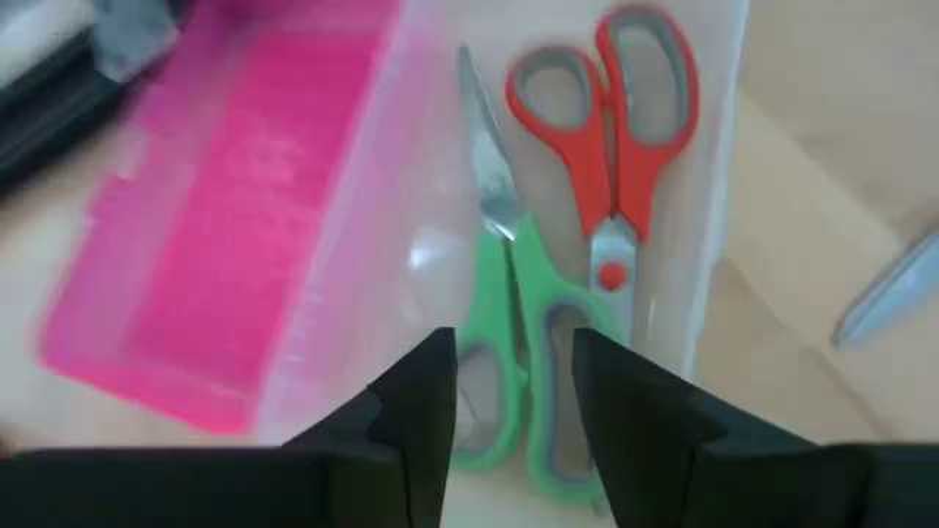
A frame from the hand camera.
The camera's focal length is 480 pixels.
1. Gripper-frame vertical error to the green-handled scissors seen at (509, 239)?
Go 0.6 centimeters up.
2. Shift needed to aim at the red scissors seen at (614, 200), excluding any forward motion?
Move 4.0 centimeters to the right and 2.0 centimeters up.
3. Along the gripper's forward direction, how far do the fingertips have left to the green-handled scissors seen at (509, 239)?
6.9 centimeters or so.
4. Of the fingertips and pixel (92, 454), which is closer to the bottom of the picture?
Pixel (92, 454) is closer to the bottom edge than the fingertips.
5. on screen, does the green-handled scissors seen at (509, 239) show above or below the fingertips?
The green-handled scissors seen at (509, 239) appears above the fingertips in the photo.
